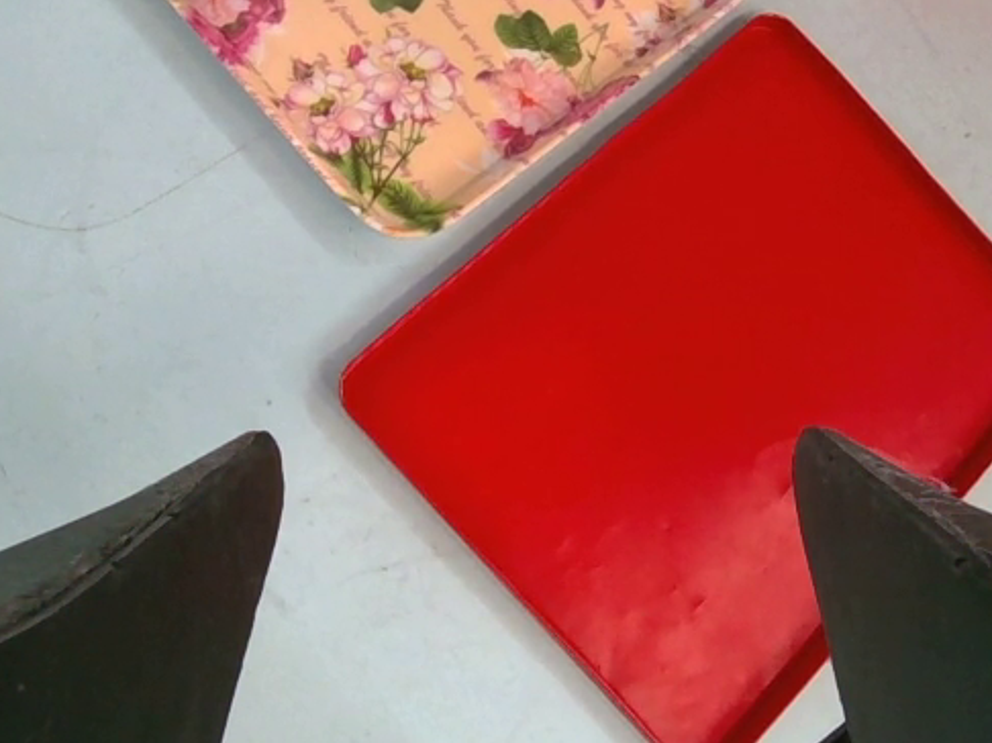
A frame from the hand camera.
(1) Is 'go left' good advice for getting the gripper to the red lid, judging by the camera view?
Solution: no
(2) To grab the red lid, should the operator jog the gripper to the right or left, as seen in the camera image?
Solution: right
